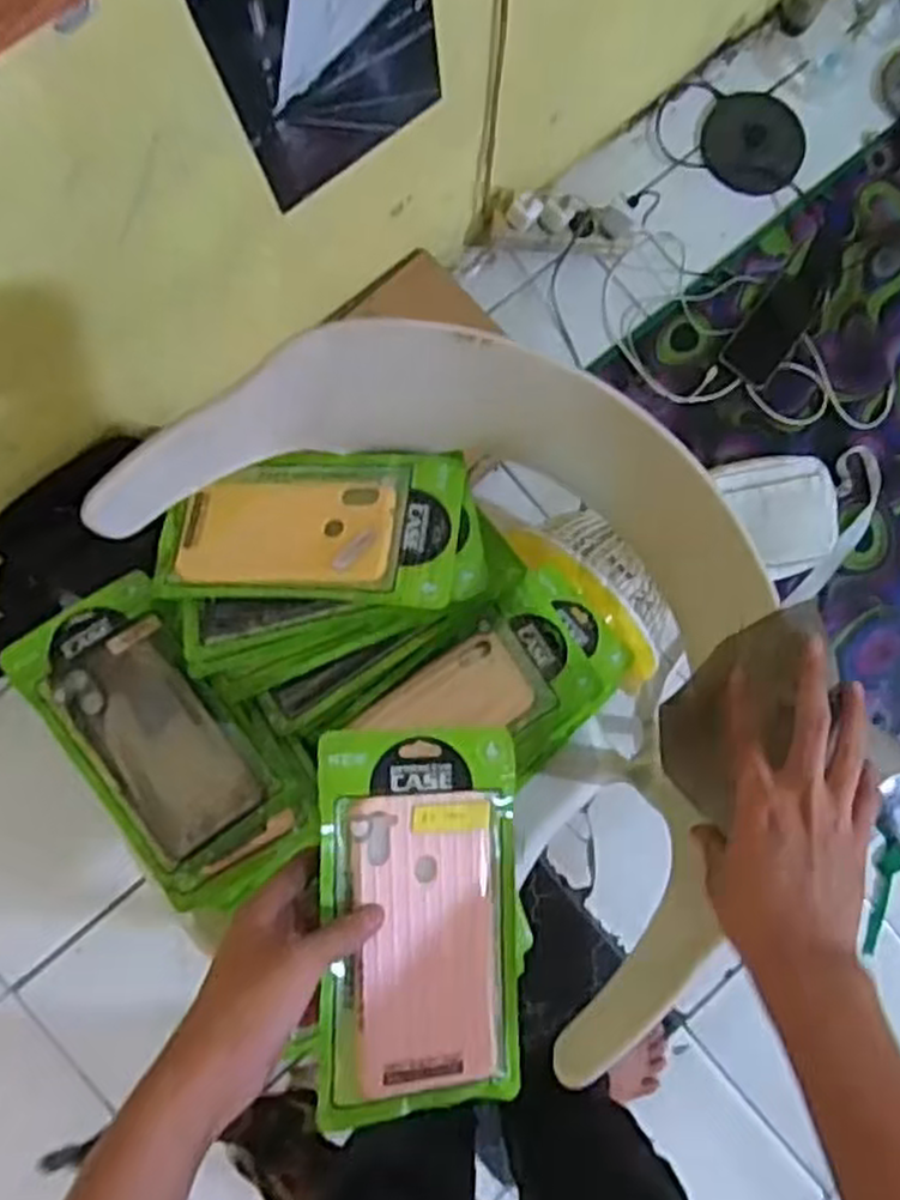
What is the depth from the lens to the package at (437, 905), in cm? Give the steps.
Edge pixels: (424, 729), (421, 1110)
Physical size across the view ≈ 21.5 cm
Apparent size = √((424 - 421)² + (1110 - 729)²) = 381 px
Focal length ≈ 930 px
Distance from the camera = focal length · physical size / apparent size = 930 · 21.5 / 381 = 52.5 cm
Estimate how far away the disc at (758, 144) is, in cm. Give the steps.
Edge pixels: (698, 144), (806, 144)
Physical size across the view ≈ 15.7 cm
Apparent size = 806 - 698 = 108 px
Distance from the camera = focal length · physical size / apparent size = 930 · 15.7 / 108 = 135.2 cm
